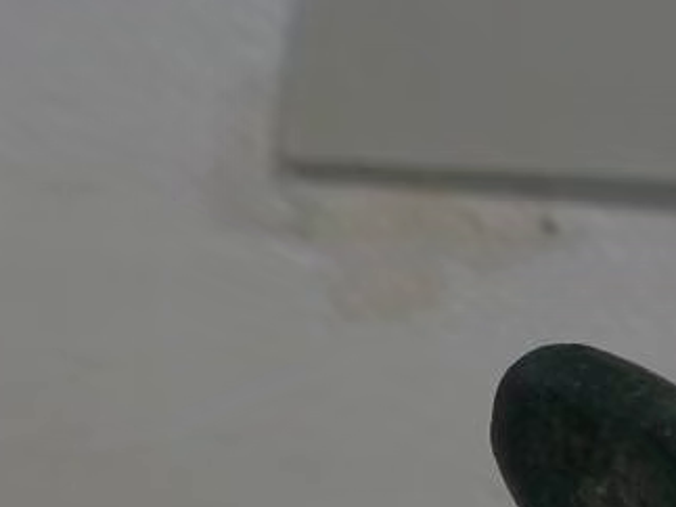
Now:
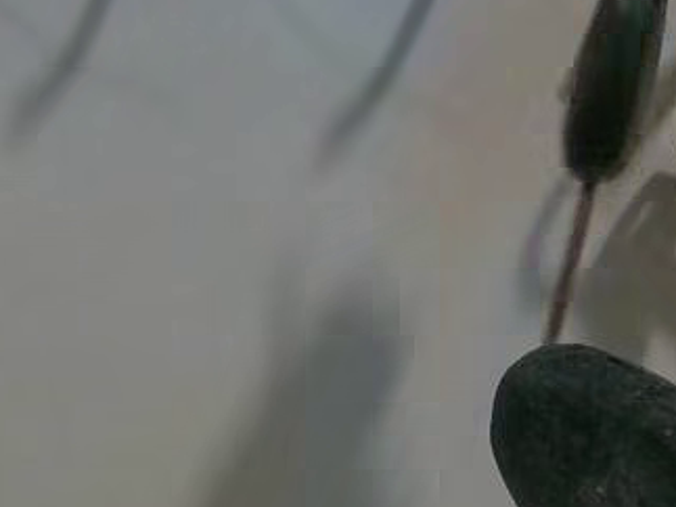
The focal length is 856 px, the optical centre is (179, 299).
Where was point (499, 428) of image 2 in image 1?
on the gripper
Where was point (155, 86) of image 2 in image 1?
out of view
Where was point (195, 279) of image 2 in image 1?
out of view
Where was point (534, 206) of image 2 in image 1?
out of view
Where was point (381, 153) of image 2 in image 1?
out of view
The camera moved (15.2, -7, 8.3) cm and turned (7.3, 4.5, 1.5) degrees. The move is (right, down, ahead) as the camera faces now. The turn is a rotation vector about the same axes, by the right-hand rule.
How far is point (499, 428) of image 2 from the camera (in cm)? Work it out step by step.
Match in image 1: it moves with the camera, so can't triangulate
Estimated depth ≈ 10.2 cm
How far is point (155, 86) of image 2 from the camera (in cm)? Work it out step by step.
Match in image 1: out of view, so can't triangulate
Estimated depth ≈ 16.5 cm
